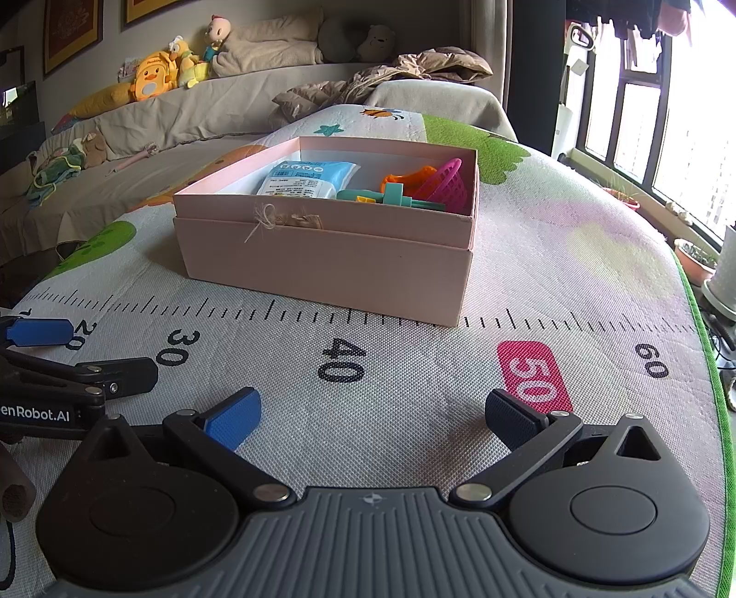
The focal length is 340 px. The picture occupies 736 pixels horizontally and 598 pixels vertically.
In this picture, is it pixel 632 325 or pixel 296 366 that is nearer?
pixel 296 366

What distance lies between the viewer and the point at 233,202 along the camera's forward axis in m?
0.186

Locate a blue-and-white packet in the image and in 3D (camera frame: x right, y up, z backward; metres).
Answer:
[308, 180], at (-0.054, 0.111, -0.274)

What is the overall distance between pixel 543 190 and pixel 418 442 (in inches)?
13.78

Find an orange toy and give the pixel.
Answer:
[407,180]

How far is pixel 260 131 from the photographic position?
117.3 cm

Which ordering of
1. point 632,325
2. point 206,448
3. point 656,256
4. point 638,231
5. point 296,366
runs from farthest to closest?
point 638,231 → point 656,256 → point 632,325 → point 296,366 → point 206,448

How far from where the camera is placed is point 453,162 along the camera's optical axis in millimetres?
263

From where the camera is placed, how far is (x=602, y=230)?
30.4 cm

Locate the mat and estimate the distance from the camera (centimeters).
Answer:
(414, 368), 17.4 centimeters

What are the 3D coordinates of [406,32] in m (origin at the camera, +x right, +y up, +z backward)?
(0.137, 1.110, -1.036)

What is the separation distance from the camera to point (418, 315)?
0.647 ft

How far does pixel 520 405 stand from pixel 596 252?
0.842 feet

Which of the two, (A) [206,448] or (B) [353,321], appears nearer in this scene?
(A) [206,448]

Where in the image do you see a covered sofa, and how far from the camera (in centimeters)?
(184, 115), 115.9 centimeters

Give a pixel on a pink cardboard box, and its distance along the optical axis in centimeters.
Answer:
(331, 272), 19.6 centimeters

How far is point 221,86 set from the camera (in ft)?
3.586

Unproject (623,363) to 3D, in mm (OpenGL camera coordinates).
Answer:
(157, -33, -171)

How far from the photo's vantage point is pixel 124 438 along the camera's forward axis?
63mm

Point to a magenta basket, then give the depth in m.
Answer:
[449,186], 0.239 m

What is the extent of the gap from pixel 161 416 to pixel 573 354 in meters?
0.230

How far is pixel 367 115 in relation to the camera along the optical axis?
0.522m
